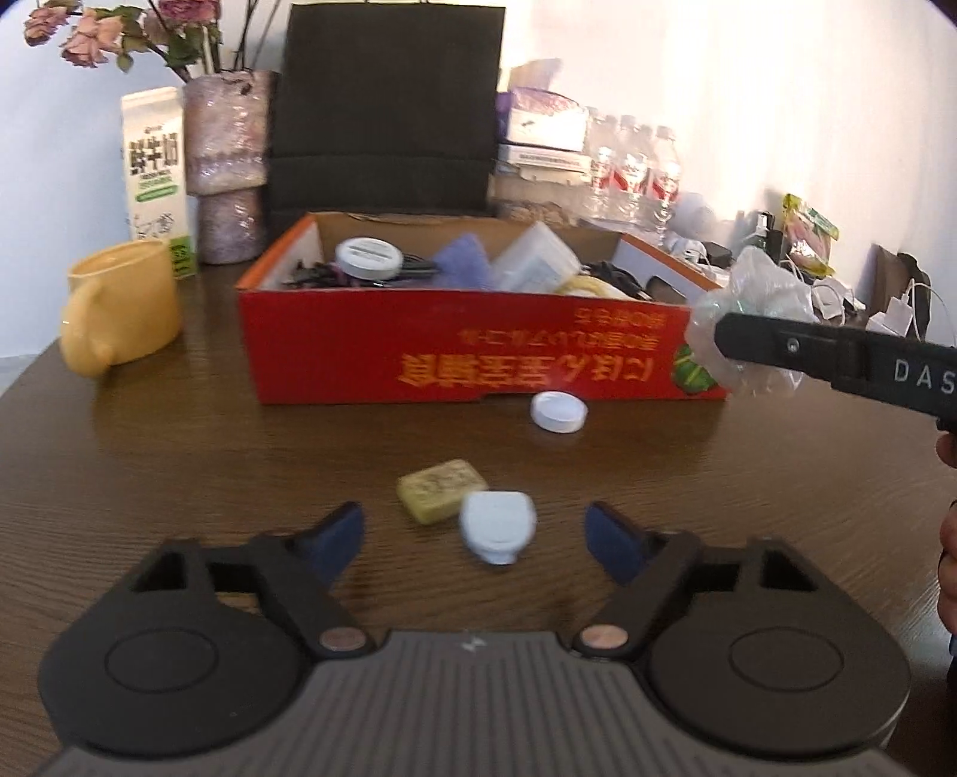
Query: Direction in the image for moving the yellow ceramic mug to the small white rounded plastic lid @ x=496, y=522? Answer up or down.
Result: Down.
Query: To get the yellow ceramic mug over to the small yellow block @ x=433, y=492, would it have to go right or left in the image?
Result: Right.
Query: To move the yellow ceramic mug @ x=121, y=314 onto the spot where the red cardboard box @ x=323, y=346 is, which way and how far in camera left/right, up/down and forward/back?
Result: 17.9 cm right, then 3.5 cm down, then 2.1 cm back.
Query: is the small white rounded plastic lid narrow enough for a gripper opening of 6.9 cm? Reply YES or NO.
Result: YES.
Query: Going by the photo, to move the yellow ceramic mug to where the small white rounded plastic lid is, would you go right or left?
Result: Right.
